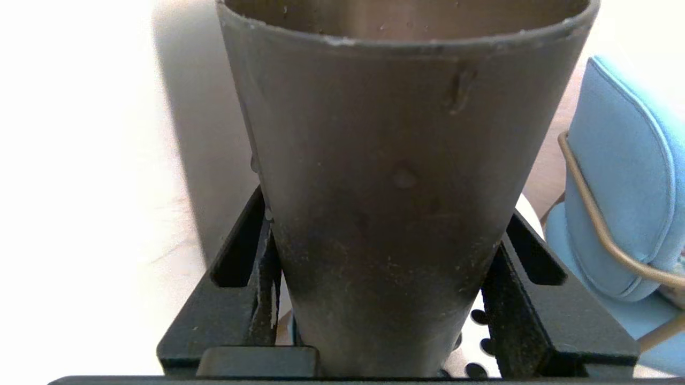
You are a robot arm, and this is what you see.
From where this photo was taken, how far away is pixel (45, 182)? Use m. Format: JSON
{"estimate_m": 0.084}
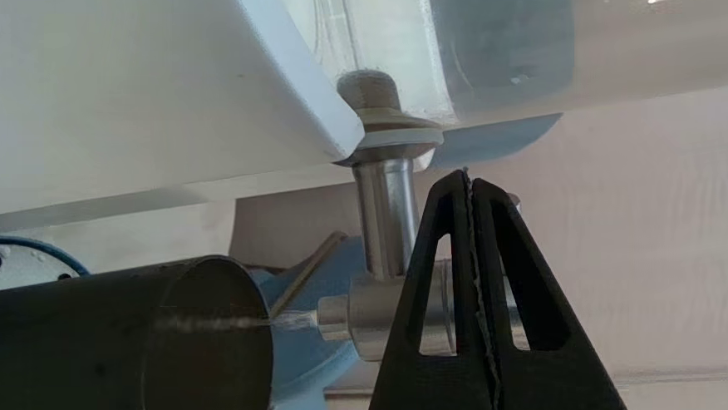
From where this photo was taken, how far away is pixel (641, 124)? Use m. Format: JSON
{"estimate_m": 0.939}
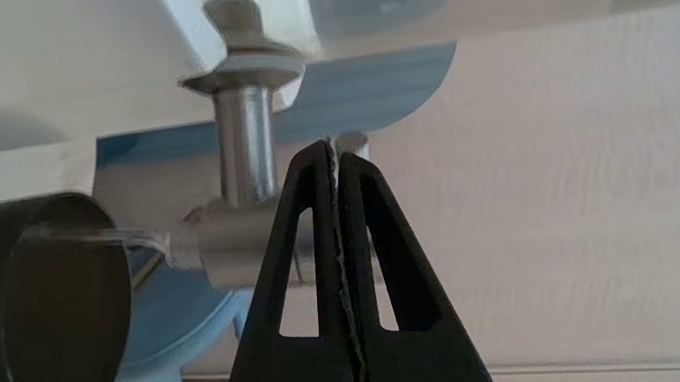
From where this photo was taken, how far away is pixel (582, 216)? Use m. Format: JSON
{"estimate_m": 1.058}
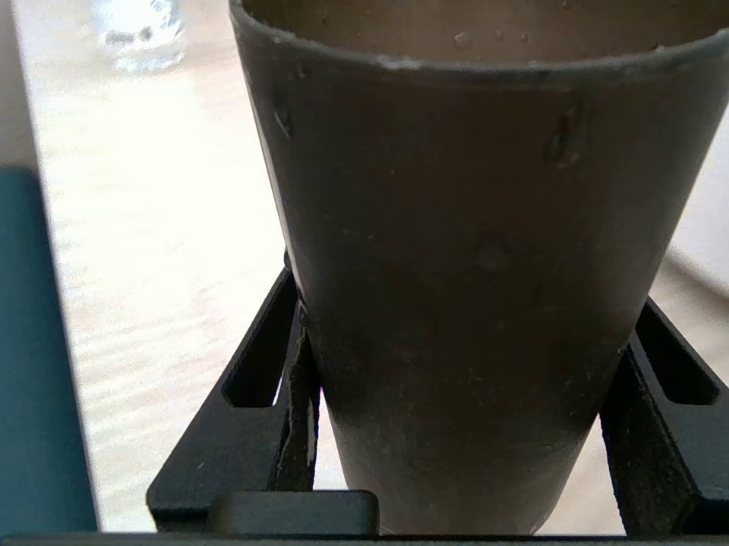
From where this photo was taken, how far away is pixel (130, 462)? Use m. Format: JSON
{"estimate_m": 0.192}
